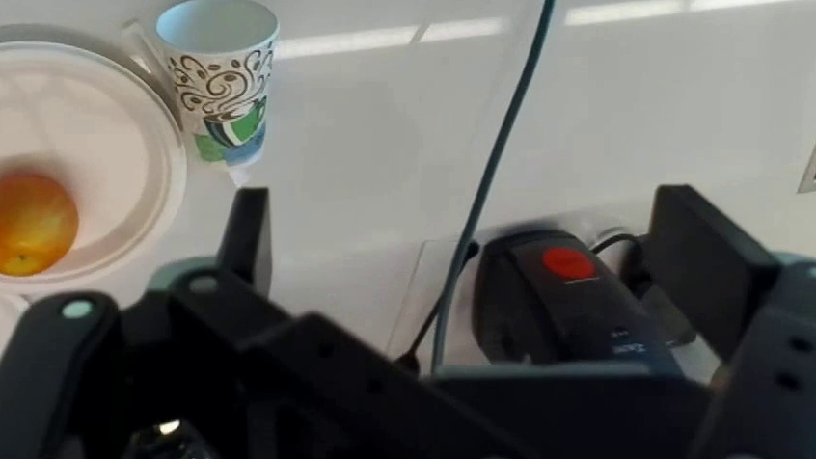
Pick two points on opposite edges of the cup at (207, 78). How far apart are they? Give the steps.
Real size ≈ 7.2 cm
Edges: (166, 74), (267, 86)
Size in pixels = √((267 - 166)² + (86 - 74)²) = 102 px
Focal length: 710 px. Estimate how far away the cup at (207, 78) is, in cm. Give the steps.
Depth = focal length × real size / size in pixels = 710 × 7.2 / 102 = 50.1 cm
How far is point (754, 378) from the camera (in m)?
0.09
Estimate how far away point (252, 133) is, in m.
0.53
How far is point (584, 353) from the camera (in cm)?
63.1
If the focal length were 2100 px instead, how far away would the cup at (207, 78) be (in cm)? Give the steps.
Depth = focal length × real size / size in pixels = 2100 × 7.2 / 102 = 148.2 cm
